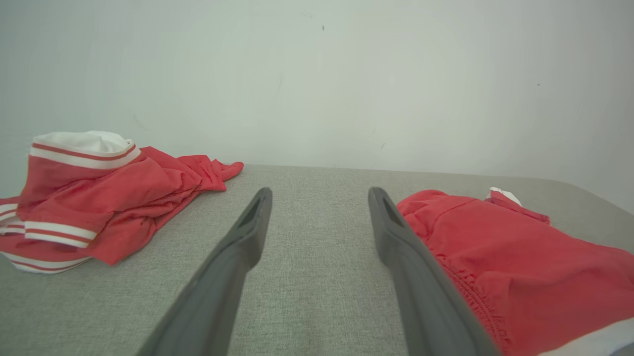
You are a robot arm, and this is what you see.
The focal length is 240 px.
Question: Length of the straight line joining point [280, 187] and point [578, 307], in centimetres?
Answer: 34.3

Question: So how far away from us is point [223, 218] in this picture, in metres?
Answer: 0.288

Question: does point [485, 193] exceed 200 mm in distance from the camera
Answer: yes

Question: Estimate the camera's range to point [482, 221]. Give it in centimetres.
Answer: 23.1

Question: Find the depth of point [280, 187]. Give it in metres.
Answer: 0.367

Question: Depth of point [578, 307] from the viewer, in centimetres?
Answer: 18.6

